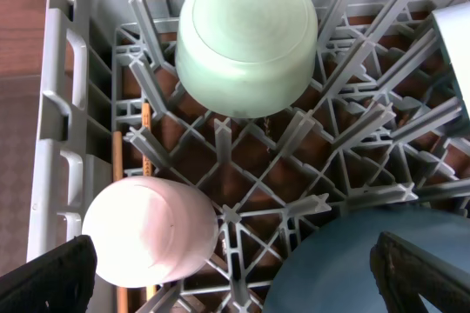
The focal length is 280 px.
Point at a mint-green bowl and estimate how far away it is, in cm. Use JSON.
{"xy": [245, 52], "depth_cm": 18.8}
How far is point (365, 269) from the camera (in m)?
0.153
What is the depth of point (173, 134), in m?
0.265
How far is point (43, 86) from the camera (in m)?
0.176
